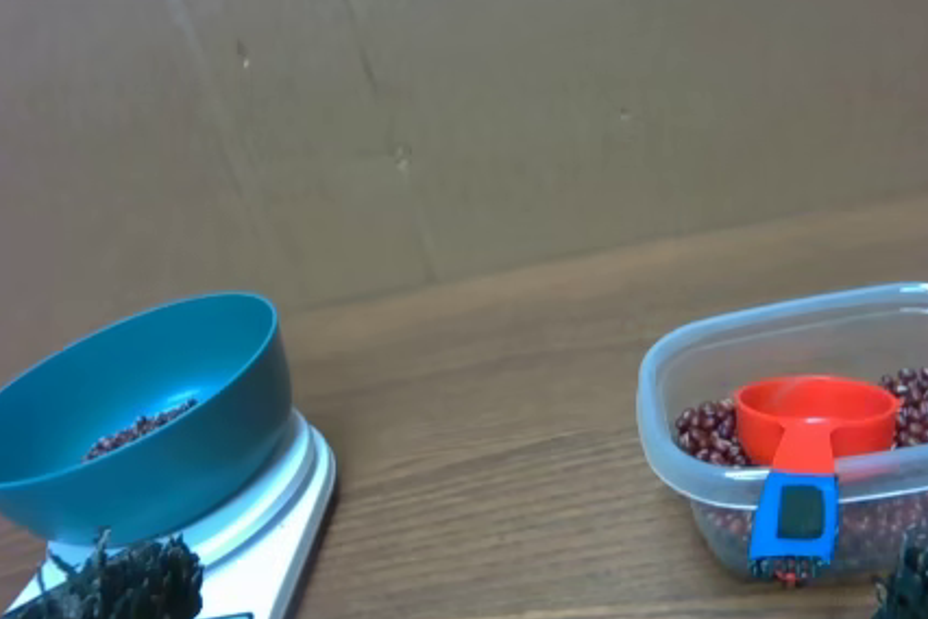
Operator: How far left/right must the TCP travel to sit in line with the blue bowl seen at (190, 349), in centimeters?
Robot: It's 22.7 centimeters left.
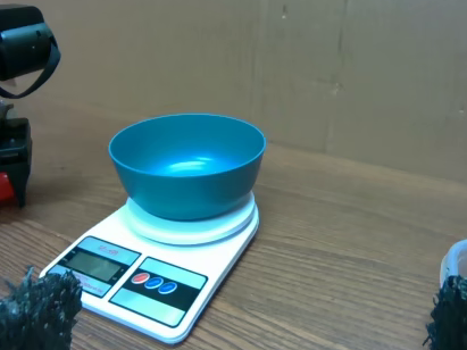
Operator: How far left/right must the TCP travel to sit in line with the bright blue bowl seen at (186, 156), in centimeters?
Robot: It's 9.8 centimeters left.
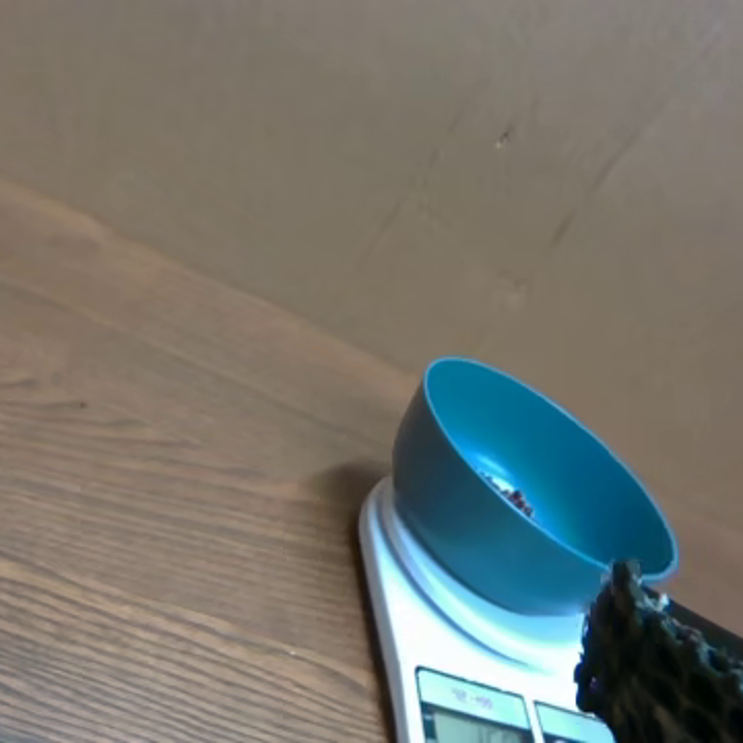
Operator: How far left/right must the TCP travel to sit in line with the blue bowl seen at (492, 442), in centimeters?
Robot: It's 14.4 centimeters right.
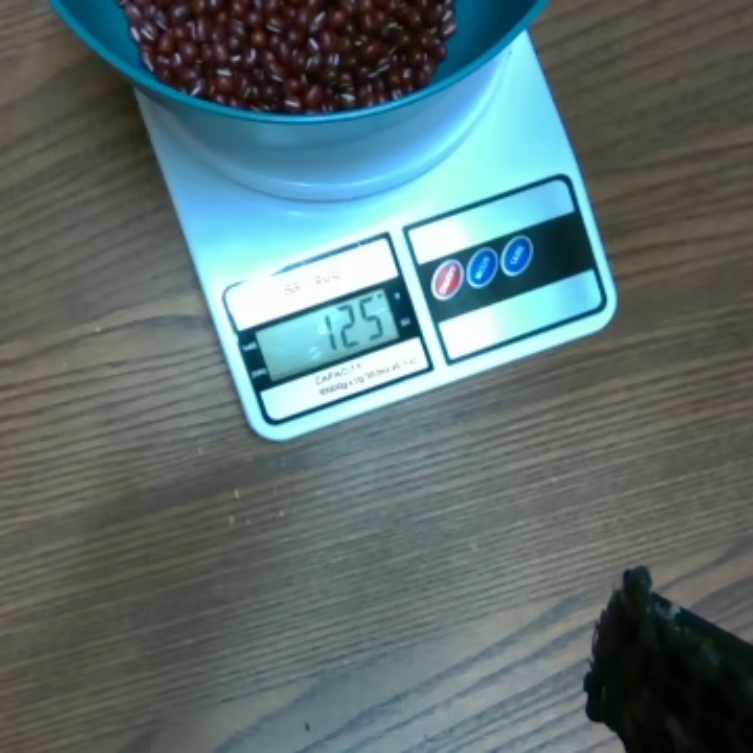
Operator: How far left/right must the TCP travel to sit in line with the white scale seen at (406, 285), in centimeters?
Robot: It's 4.6 centimeters right.
